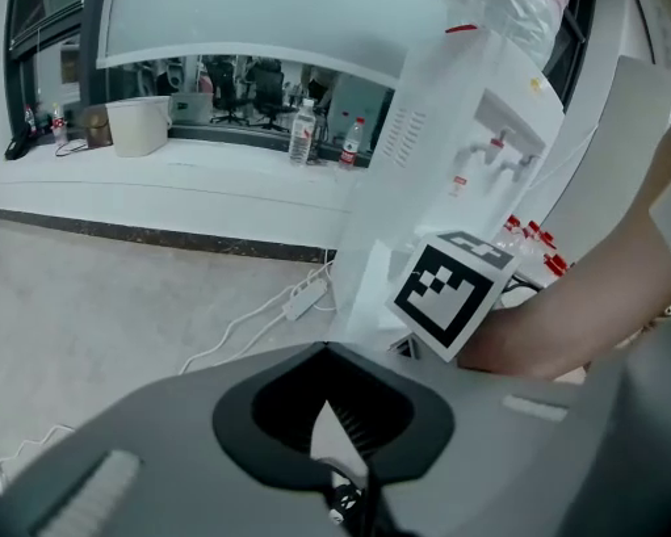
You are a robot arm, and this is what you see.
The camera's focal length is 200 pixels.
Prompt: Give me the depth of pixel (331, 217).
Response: 71.7 cm

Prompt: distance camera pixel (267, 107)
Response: 72.9 cm

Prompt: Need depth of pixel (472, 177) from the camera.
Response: 33.1 cm

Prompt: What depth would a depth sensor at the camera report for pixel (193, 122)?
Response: 69.0 cm

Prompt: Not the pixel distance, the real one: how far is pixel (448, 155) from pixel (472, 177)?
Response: 10.2 cm

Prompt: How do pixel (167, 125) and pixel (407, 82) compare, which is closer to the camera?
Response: pixel (407, 82)

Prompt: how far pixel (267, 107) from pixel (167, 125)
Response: 45.9 cm

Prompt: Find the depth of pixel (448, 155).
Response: 27.6 cm

